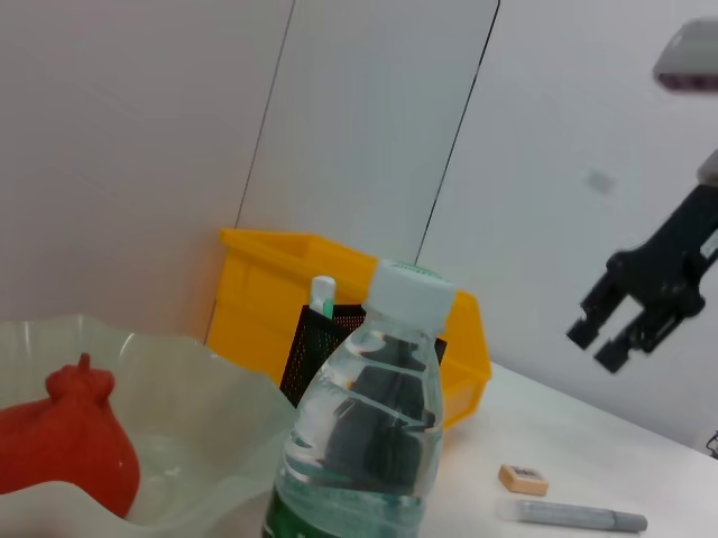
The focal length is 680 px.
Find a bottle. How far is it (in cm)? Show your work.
Position in the image: (362, 448)
Edges: (305, 391), (441, 430)
Size in pixels = √((441 - 305)² + (430 - 391)²) = 141 px
Physical size ≈ 5.3 cm
Distance = focal length · physical size / size in pixels = 680 · 5.3 / 141 = 25.6 cm
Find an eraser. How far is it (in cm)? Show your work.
Position in the image: (519, 479)
Edges: (498, 476), (547, 484)
Size in pixels = √((547 - 498)² + (484 - 476)²) = 50 px
Physical size ≈ 3.7 cm
Distance = focal length · physical size / size in pixels = 680 · 3.7 / 50 = 50.3 cm
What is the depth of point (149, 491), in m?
0.384
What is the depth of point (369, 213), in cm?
80.8
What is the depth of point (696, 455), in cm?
76.2
